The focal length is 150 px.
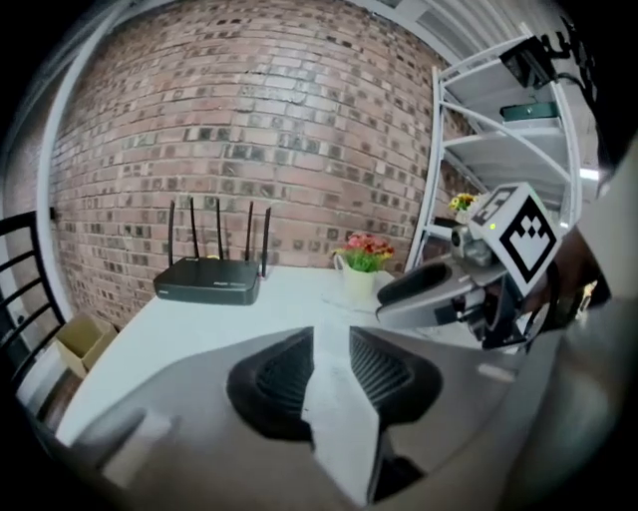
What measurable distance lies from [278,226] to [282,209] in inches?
2.38

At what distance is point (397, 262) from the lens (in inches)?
27.47

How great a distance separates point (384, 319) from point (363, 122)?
0.662 metres

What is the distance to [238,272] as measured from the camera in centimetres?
35.1

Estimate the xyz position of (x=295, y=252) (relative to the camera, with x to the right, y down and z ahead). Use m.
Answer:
(-0.103, -0.006, 0.550)

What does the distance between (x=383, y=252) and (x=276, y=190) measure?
39.0 cm

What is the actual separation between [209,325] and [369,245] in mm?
407

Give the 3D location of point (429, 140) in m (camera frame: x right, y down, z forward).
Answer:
(0.521, -0.559, 0.539)

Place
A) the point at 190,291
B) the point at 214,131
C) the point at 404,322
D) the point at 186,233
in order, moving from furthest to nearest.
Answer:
1. the point at 186,233
2. the point at 214,131
3. the point at 190,291
4. the point at 404,322

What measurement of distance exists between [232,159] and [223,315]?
1.529ft

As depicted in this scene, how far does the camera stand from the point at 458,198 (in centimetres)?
52.0

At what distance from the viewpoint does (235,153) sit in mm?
395

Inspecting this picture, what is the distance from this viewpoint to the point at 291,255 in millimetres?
550

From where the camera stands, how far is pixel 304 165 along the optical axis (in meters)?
0.465

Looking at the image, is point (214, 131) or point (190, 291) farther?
point (214, 131)

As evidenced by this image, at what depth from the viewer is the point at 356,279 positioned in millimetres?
420

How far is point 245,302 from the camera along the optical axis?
299 mm

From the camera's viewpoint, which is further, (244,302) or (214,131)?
(214,131)

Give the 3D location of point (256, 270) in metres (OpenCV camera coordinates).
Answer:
(-0.179, 0.047, 0.382)

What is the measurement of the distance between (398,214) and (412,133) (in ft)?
1.286

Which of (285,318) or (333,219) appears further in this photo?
(333,219)

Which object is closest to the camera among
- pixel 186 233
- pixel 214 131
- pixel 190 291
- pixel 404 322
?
pixel 404 322

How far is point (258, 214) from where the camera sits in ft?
1.563
